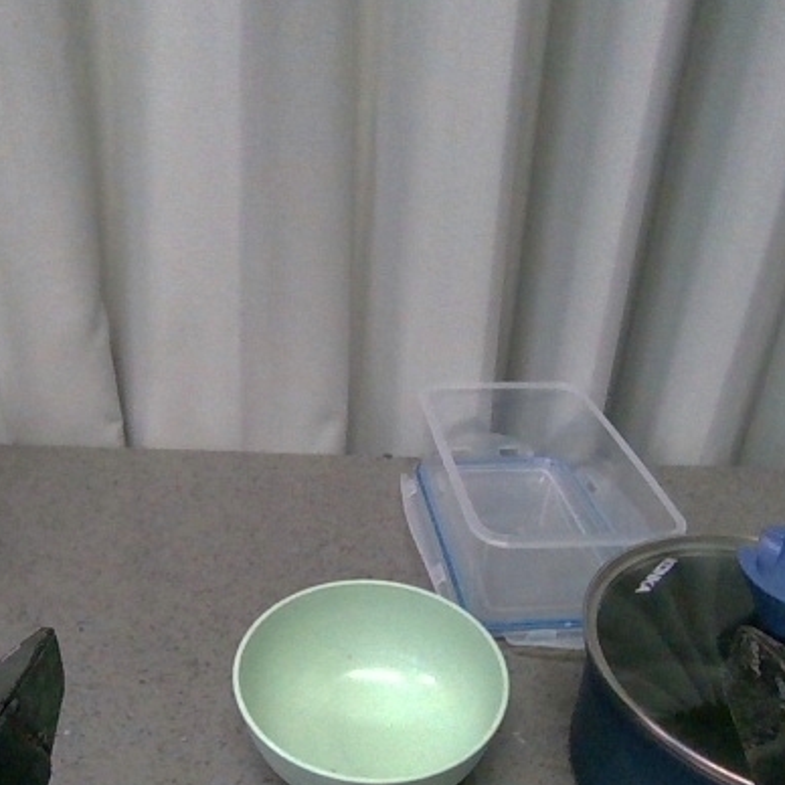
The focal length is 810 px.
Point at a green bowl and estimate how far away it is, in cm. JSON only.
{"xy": [373, 684], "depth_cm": 45.2}
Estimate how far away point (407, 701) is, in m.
0.443
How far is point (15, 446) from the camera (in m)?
0.720
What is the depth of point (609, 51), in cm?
54.2
